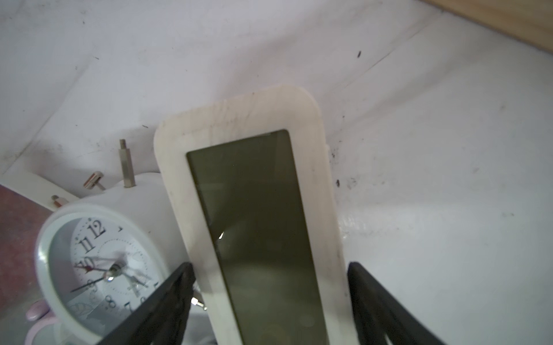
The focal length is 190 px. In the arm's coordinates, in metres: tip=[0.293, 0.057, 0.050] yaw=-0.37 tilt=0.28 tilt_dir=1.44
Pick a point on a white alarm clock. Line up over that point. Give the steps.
White alarm clock: pixel (110, 245)
Where the gripper would land: (271, 275)
Gap right in the picture ≈ -0.091 m
Gap up in the picture ≈ 0.007 m
Picture right, in the arm's axes = (cos(yaw), sin(yaw)) = (cos(-0.37), sin(-0.37)) = (0.932, -0.362)
Picture up, in the arm's axes = (-sin(yaw), cos(yaw)) = (0.362, 0.932)
Move = gap right · picture right + gap up · picture up = -0.091 · (0.932, -0.362) + 0.007 · (0.362, 0.932) = (-0.082, 0.039) m
Target = tip + move = (0.293, 0.057) + (-0.082, 0.039) = (0.211, 0.096) m
Length of the move = √((-0.082)² + 0.039²) = 0.091 m
Lined up already (within 0.02 m)? 0.091 ≥ 0.02, so no
